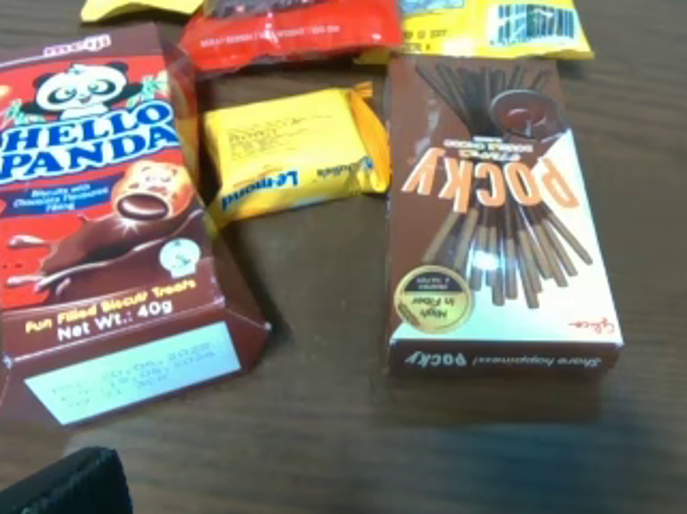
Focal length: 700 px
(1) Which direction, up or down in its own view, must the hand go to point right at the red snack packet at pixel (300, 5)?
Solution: Up, in the image.
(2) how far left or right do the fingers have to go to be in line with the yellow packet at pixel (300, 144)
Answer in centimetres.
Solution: About 5.4 cm to the left, I think.
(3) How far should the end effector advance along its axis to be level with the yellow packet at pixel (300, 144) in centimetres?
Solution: Approx. 18.4 cm.
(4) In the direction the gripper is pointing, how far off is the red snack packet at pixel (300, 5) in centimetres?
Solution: Looks like 25.1 cm.
